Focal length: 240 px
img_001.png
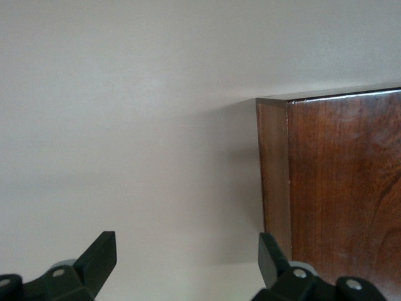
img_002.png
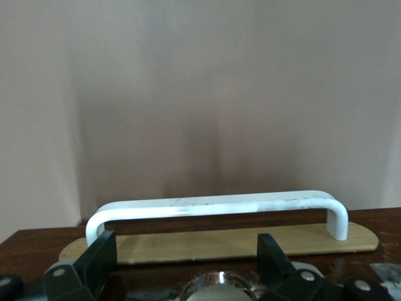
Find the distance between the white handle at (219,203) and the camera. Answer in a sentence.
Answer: In camera coordinates, the white handle at (219,203) has a depth of 15.2cm.
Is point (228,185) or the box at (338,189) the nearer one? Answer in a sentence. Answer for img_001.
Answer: In the depth comparison of point (228,185) and the box at (338,189), the closer one is the box at (338,189).
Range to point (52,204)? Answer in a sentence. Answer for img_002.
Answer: The distance between the lens and point (52,204) is 31.6cm.
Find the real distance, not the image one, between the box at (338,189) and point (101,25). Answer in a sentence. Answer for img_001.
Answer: Measured point to point, the box at (338,189) and point (101,25) are 53.2cm apart.
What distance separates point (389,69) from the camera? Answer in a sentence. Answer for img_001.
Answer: The camera's distance to point (389,69) comes out to 50.3cm.
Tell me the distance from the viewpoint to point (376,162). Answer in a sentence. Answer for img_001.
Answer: The distance between the lens and point (376,162) is 33.3cm.
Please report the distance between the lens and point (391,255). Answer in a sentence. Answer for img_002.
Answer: From where the picture was taken, point (391,255) is about 15.5cm away.
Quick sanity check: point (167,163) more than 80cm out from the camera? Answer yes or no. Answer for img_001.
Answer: no
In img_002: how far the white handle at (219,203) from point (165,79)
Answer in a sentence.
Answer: Going straight from the white handle at (219,203) to point (165,79) covers 17.2cm.
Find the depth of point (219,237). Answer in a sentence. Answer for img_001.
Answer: Point (219,237) sits 60.4cm from the camera.
